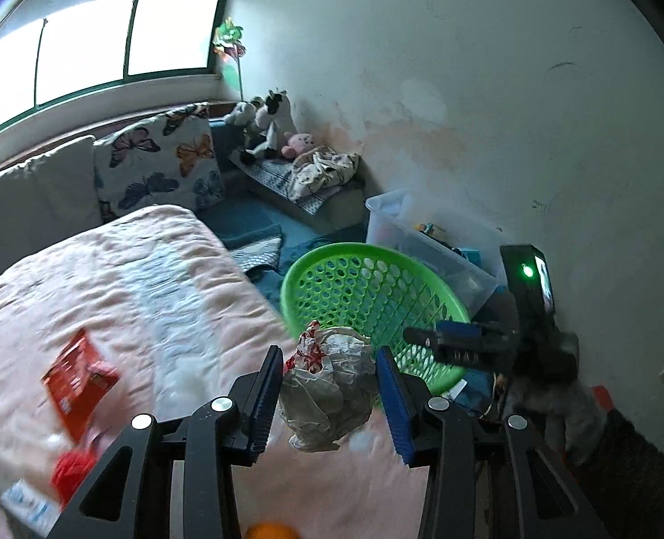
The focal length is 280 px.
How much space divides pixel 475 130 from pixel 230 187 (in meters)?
1.105

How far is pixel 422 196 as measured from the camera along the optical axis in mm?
960

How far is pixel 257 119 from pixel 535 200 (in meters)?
1.206

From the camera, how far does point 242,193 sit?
128.6 centimetres

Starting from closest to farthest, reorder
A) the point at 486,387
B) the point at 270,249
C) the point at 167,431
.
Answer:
1. the point at 167,431
2. the point at 486,387
3. the point at 270,249

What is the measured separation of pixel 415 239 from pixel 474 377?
40.4 cm

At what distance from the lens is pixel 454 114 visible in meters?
0.751

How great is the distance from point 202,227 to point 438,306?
0.436 metres

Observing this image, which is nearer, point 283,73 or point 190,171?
point 190,171

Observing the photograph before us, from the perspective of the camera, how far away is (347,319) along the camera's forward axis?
0.530 metres

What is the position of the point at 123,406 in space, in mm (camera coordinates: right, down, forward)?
(-200, 128, 183)

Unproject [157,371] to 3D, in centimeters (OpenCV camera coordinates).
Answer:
(-17.8, 10.2, 22.6)

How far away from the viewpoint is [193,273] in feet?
1.145

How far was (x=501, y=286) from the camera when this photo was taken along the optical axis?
585mm

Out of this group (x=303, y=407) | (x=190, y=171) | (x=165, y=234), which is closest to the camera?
(x=303, y=407)

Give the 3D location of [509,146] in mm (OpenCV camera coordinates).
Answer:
(555, -391, 669)

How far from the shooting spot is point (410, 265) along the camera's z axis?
454 mm

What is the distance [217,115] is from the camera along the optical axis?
52.51 inches

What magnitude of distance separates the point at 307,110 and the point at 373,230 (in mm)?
802

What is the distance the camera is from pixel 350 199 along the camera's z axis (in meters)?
1.068

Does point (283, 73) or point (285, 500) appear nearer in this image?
point (285, 500)

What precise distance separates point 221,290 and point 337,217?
2.558ft

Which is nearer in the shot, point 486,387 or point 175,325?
point 175,325
